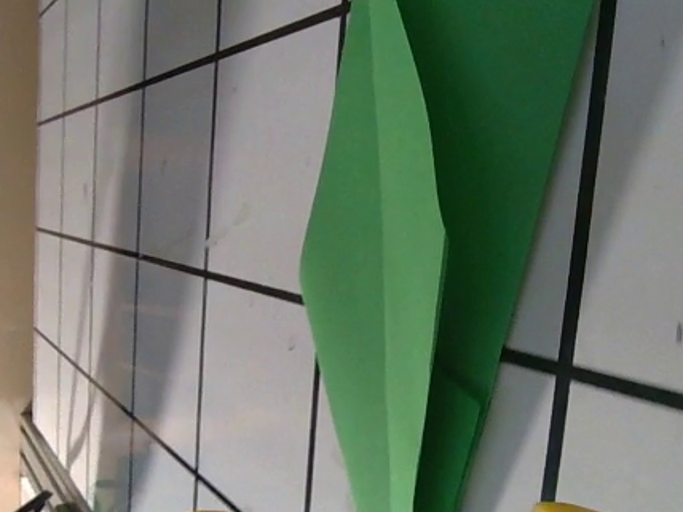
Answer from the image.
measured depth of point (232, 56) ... 0.28 meters
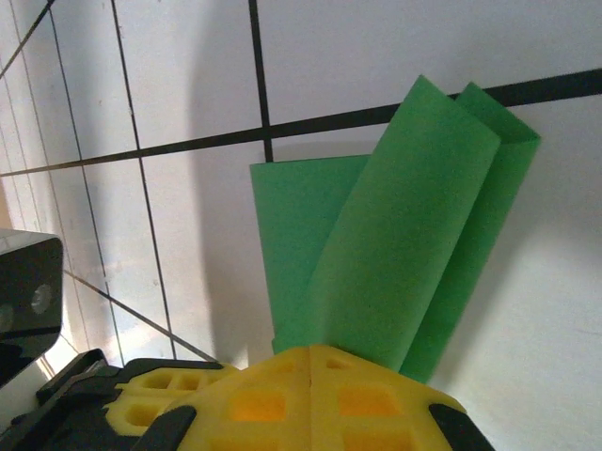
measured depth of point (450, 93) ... 0.08 meters
